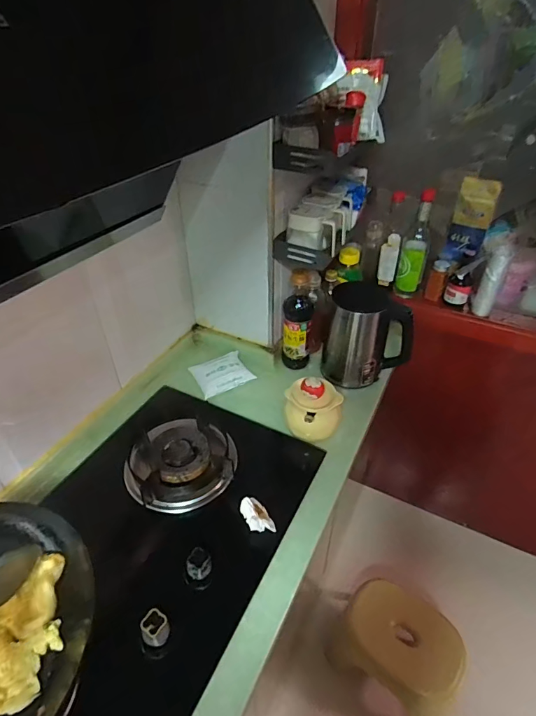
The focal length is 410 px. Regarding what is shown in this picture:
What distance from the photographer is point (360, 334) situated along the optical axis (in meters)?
0.960

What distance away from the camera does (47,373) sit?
809 millimetres

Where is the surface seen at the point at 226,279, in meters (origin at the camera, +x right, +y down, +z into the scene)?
(-0.105, -0.197, 1.026)

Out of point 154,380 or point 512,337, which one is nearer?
point 154,380

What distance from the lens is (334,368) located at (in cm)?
102.7

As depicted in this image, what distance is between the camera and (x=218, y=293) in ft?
3.482

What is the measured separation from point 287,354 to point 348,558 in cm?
92.5

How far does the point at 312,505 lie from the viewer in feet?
2.606

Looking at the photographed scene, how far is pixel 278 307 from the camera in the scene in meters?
1.035

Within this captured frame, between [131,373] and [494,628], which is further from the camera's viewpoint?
[494,628]

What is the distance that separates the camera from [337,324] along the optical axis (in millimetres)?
953

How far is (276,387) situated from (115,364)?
1.317 feet

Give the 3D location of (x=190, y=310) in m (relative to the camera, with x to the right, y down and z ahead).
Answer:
(-0.212, -0.131, 1.116)

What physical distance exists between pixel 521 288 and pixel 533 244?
0.400ft

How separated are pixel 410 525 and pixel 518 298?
0.989m

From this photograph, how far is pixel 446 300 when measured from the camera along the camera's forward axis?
3.720ft

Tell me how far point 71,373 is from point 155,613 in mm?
486

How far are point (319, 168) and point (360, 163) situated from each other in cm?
37.8

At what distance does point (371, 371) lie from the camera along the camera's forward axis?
1013mm

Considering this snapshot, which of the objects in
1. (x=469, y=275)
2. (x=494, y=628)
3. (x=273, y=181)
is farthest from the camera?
(x=494, y=628)

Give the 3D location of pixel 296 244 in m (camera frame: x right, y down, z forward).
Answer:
(0.062, -0.248, 0.894)

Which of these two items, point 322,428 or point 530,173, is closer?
point 322,428

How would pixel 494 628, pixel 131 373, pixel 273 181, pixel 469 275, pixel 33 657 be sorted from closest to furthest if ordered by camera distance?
pixel 33 657 < pixel 273 181 < pixel 131 373 < pixel 469 275 < pixel 494 628
